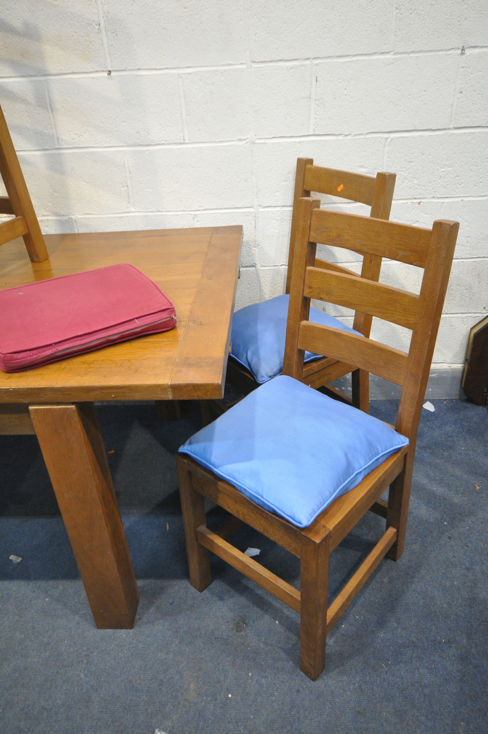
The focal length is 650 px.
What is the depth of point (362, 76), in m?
2.117
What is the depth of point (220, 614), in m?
1.789
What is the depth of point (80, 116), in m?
2.203
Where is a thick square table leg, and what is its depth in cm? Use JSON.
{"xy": [89, 508], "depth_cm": 154.7}
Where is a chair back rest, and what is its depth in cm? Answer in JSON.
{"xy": [371, 299], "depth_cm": 159.1}
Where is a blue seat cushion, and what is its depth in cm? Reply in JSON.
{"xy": [294, 448], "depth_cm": 152.9}
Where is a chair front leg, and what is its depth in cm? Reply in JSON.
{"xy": [313, 598], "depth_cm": 147.4}
